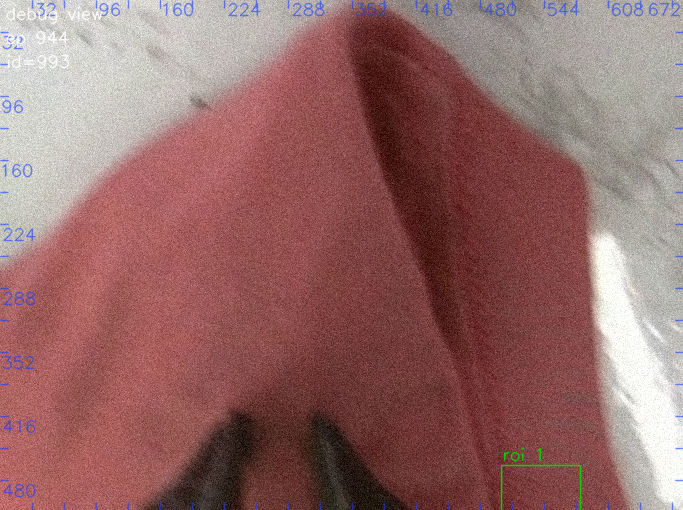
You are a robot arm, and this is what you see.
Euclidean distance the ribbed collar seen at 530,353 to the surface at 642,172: 36 millimetres.
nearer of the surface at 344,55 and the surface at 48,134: The surface at 344,55.
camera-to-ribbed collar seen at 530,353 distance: 139 millimetres.
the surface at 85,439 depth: 155 millimetres.
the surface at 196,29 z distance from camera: 145 millimetres.
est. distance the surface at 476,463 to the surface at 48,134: 104 millimetres.
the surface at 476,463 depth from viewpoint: 142 millimetres.
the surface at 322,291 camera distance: 138 millimetres.
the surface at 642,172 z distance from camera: 135 millimetres.
